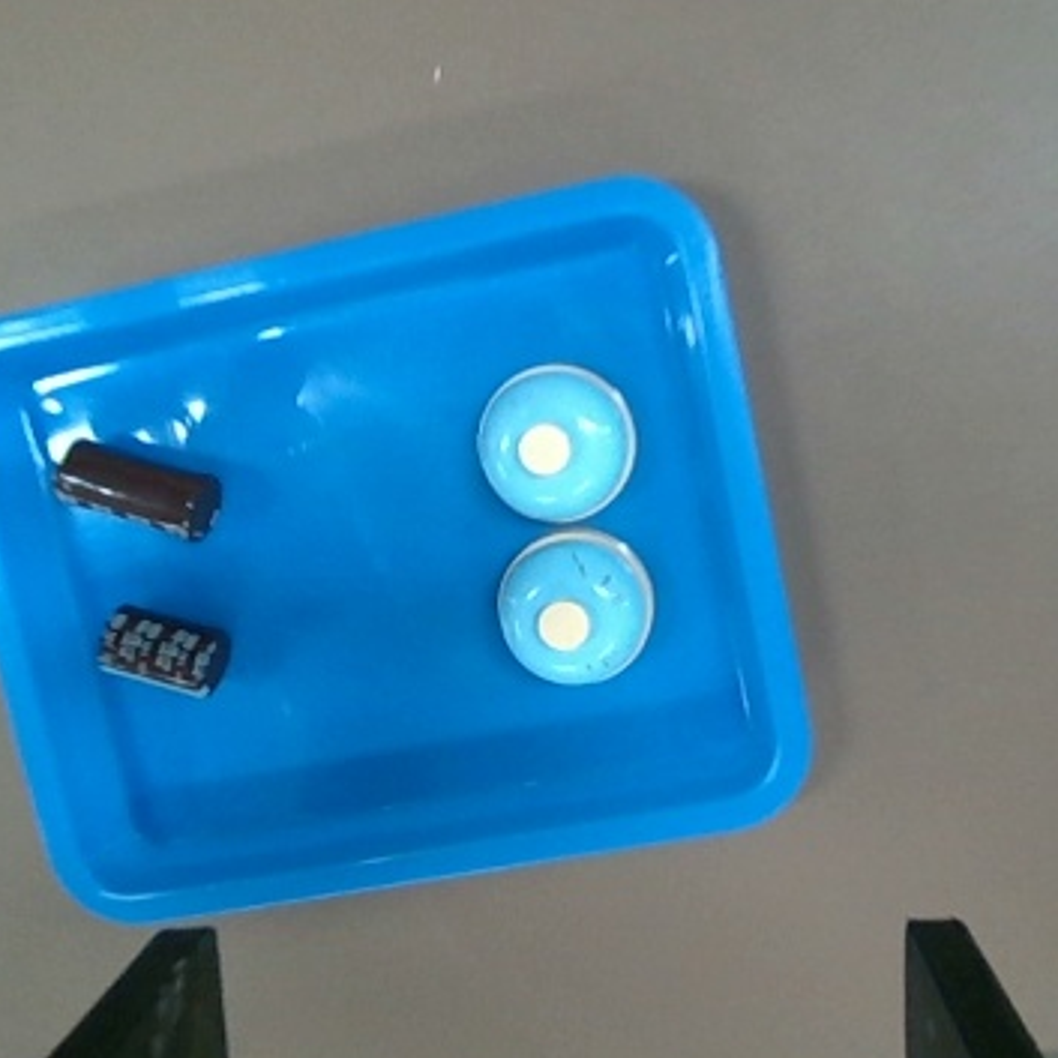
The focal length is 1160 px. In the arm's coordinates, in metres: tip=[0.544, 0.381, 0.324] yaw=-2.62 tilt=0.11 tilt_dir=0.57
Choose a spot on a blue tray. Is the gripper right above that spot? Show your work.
Blue tray: at (376, 744)
Spot straight below the gripper: (694, 570)
Error right in the picture ≈ -0.139 m
Error up in the picture ≈ -0.078 m
Picture right, in the arm's axes = (cos(yaw), sin(yaw)) = (cos(-2.62), sin(-2.62)) = (-0.867, -0.498)
Picture up, in the arm's axes = (-sin(yaw), cos(yaw)) = (0.498, -0.867)
Move = error right · picture right + error up · picture up = -0.139 · (-0.867, -0.498) + (-0.078) · (0.498, -0.867) = (0.082, 0.137) m
New position = tip + move = (0.544, 0.381) + (0.082, 0.137) = (0.626, 0.518) m
Distance to move = √(0.082² + 0.137²) = 0.160 m
Lined up (within 0.02 m)? 0.160 ≥ 0.02, so no
